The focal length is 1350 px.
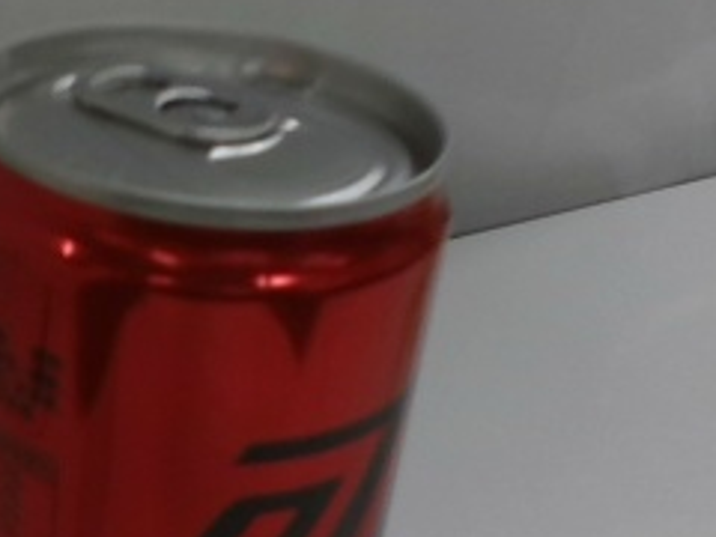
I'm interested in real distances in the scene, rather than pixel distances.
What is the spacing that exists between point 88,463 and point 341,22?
0.778ft

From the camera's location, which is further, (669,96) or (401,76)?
(669,96)

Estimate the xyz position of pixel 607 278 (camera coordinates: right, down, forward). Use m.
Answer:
(0.074, 0.003, 0.414)

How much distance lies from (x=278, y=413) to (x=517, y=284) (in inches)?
9.74

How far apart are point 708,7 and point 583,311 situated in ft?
0.526

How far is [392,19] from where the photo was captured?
15.30 inches

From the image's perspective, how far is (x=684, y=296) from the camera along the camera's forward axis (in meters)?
0.412

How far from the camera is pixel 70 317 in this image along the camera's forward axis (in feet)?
0.507

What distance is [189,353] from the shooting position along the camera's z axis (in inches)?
6.15

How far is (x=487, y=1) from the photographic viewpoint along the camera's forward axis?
414mm

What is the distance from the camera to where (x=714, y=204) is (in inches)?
18.32

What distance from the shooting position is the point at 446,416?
33.9cm

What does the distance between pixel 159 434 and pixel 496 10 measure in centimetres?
28.5

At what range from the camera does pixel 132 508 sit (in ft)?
0.526

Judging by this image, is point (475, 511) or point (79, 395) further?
point (475, 511)

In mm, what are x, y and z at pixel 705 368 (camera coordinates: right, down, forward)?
(94, 27, 379)
